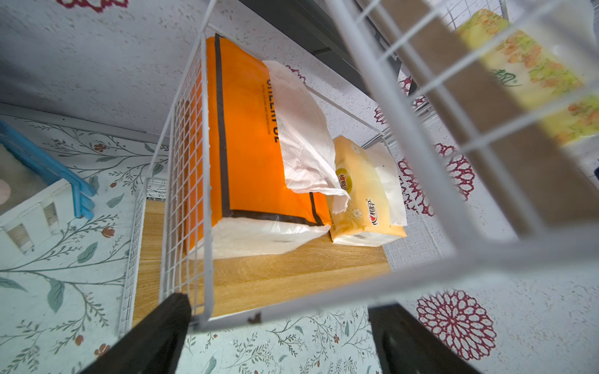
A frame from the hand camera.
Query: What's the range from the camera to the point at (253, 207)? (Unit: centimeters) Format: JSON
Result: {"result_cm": 11.2}
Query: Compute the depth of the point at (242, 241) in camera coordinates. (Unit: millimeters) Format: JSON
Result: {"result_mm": 137}
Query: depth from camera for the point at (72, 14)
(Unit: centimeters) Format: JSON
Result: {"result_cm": 27.0}
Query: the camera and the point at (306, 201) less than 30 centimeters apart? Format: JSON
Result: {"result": true}
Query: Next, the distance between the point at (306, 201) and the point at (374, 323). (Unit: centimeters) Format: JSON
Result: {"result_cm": 7.3}
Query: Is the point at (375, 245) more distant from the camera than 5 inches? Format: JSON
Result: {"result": true}
